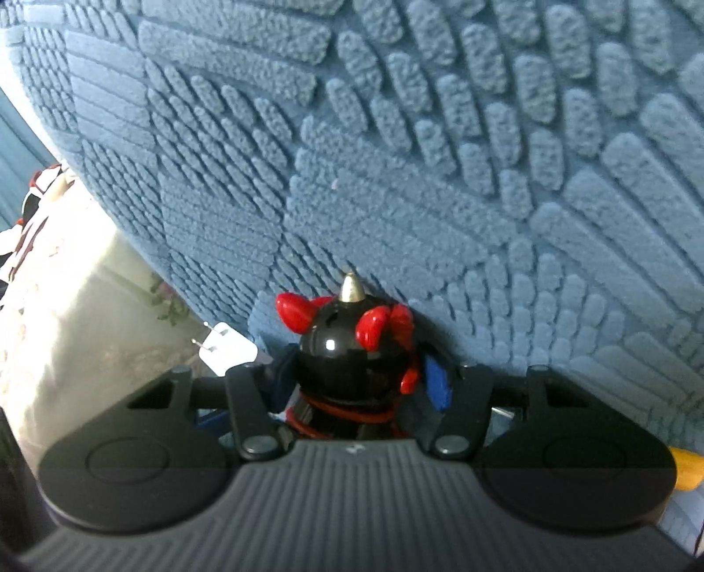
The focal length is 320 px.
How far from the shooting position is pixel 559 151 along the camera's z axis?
2.43 inches

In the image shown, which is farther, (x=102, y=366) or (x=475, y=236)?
(x=102, y=366)

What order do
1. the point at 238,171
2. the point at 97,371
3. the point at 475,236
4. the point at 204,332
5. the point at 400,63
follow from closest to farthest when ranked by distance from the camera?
the point at 400,63
the point at 475,236
the point at 238,171
the point at 97,371
the point at 204,332

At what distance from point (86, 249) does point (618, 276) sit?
0.918ft

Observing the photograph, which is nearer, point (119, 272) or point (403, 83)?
point (403, 83)

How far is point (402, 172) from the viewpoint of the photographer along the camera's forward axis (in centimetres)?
9.0

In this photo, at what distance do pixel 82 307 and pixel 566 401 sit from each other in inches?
10.09

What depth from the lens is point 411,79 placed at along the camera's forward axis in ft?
0.22

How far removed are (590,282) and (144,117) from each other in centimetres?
18.4

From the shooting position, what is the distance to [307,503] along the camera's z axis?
0.135ft

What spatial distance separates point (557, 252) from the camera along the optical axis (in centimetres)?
8.4

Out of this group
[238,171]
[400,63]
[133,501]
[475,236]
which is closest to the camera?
[133,501]

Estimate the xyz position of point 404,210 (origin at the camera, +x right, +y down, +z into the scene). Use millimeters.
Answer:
(16, -19, 101)

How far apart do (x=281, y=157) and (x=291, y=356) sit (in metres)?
0.07

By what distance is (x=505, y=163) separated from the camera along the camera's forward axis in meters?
0.07

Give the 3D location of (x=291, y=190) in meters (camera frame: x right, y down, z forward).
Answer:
(-0.023, -0.029, 0.115)

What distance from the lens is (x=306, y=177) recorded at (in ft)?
0.35

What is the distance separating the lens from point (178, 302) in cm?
22.1

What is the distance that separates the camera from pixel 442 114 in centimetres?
7.0

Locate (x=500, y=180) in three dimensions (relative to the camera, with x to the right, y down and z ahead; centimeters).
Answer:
(3.8, -2.4, 7.7)

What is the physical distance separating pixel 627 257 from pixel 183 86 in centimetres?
15.5

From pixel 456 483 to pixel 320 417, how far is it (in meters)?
0.09
